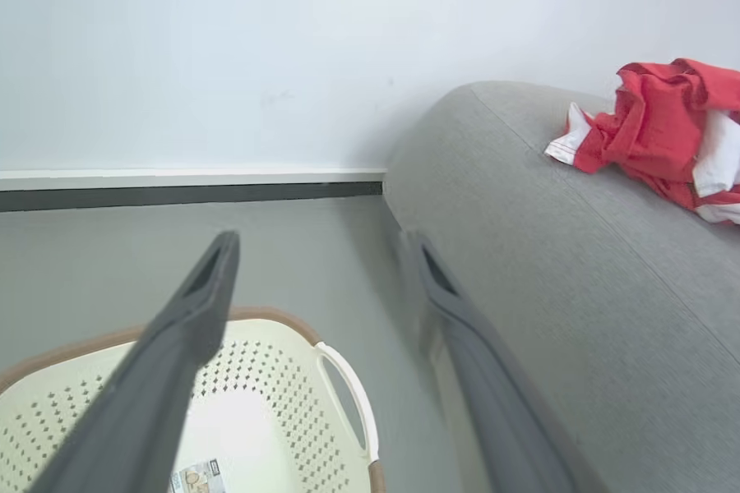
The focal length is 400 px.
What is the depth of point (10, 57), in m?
0.42
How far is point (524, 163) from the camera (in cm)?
47.2
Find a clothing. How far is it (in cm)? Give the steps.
Location: (688, 140)
Edges: (665, 199), (717, 67)
Size in pixels = √((717 - 665)² + (199 - 67)²) = 142 px
True size ≈ 13.7 cm
Distance = focal length × true size / size in pixels = 400 × 13.7 / 142 = 38.6 cm
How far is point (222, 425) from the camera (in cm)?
45.4
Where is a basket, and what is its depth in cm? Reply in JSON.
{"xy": [280, 387], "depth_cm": 45.5}
